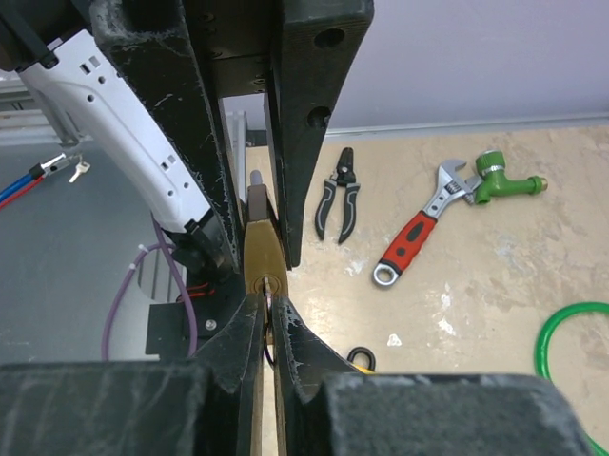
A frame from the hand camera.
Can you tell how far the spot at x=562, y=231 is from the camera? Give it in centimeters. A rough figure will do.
Around 61 cm.
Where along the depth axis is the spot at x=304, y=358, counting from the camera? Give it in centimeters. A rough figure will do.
Maybe 8 cm.
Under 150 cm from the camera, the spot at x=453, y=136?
Yes.
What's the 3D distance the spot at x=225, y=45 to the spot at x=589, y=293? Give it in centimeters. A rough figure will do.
I get 60 cm.
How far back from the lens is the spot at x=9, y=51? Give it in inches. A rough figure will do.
It's roughly 11 in from the lens.
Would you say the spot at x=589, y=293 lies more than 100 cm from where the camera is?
No.
